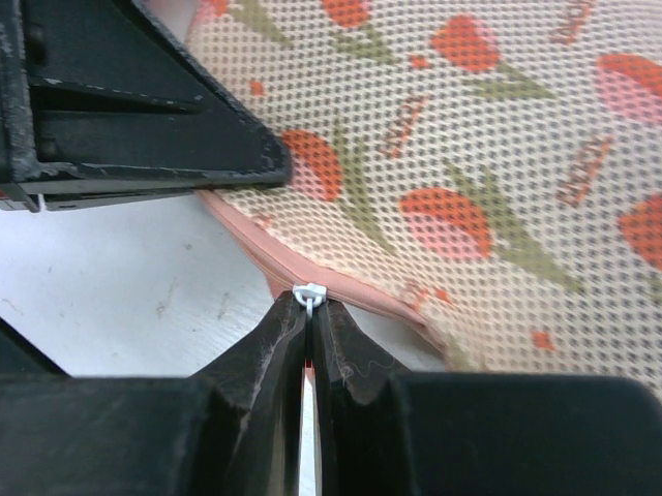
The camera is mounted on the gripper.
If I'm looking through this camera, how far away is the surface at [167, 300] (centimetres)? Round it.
23
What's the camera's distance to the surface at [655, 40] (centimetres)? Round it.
14
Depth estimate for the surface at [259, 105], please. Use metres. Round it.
0.16
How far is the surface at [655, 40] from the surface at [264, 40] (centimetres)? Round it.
12
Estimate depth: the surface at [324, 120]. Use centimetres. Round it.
15
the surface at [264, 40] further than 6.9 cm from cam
yes
